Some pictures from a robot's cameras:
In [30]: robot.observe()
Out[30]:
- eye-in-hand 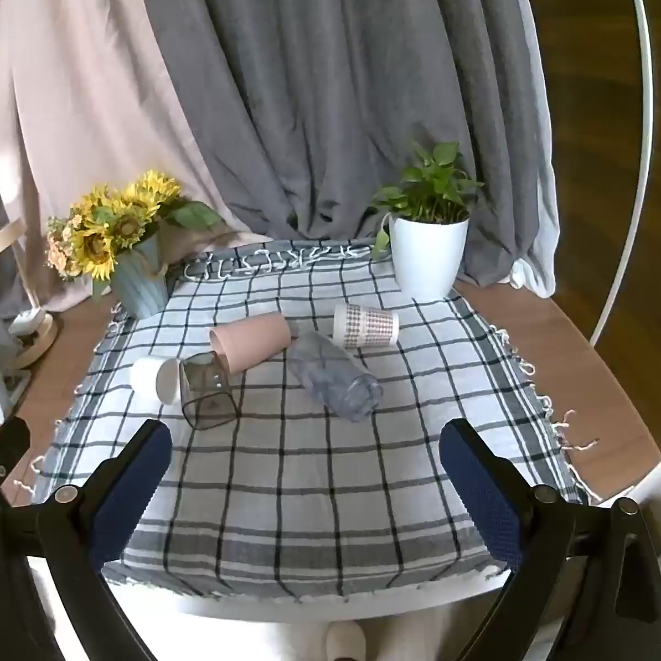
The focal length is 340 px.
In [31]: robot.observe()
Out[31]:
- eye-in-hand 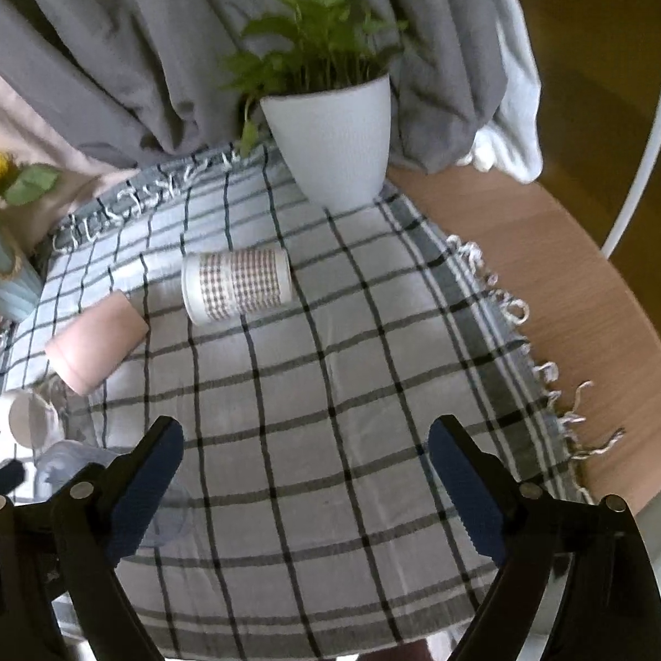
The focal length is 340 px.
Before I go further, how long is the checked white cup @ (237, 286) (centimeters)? Approx. 9.7 cm
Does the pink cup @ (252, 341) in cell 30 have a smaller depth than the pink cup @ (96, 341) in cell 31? No
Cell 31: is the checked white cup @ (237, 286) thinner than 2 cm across No
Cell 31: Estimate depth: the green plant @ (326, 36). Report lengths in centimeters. Approx. 20.7 cm
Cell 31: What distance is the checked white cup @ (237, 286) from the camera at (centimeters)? Approx. 29.1 cm
